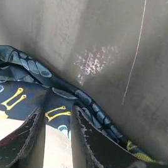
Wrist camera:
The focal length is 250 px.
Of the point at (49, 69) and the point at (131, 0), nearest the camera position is the point at (131, 0).
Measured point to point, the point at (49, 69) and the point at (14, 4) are 1.9 in apart.
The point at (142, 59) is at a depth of 4.0 in.
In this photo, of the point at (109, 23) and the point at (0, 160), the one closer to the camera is the point at (0, 160).
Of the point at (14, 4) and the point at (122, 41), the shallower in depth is the point at (122, 41).
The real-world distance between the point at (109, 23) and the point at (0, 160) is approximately 2.7 in.
